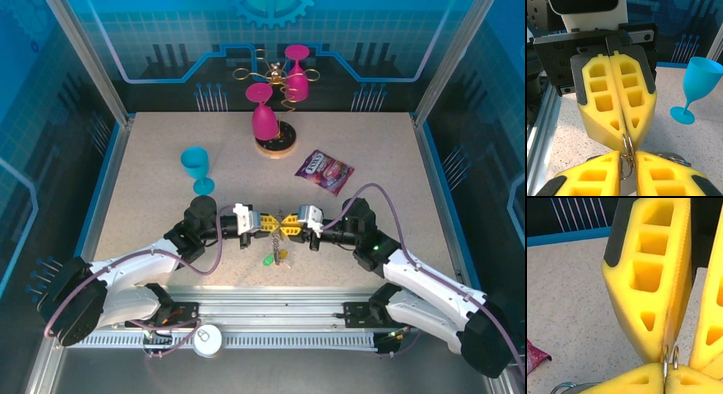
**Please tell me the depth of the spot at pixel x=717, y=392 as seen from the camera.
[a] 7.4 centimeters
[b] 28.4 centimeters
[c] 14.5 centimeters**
[a] 7.4 centimeters

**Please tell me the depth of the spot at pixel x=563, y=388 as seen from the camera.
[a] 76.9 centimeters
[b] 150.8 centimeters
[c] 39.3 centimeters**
[c] 39.3 centimeters

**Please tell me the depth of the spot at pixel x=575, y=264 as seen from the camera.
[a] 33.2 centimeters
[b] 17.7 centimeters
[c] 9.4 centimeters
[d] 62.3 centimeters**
[d] 62.3 centimeters

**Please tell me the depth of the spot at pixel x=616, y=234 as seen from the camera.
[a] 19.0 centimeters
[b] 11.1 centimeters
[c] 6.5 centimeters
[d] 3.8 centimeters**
[b] 11.1 centimeters

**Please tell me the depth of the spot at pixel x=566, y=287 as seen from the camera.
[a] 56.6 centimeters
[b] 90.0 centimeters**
[a] 56.6 centimeters

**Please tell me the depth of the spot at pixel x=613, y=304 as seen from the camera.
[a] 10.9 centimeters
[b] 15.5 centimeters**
[a] 10.9 centimeters

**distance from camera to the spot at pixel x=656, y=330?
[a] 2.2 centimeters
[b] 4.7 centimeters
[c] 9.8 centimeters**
[c] 9.8 centimeters

